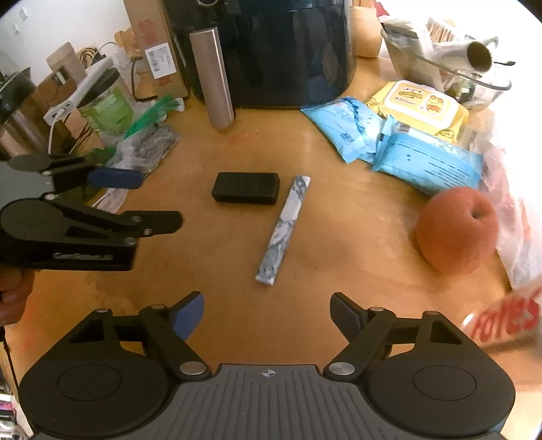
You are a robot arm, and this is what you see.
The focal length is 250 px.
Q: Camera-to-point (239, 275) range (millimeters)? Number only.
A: 232
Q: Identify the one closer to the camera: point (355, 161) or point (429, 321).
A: point (429, 321)
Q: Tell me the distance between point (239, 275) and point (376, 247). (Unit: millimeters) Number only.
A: 131
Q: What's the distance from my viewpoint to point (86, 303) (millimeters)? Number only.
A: 245
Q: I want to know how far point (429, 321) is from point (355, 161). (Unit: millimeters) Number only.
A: 232
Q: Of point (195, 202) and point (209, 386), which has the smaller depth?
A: point (209, 386)
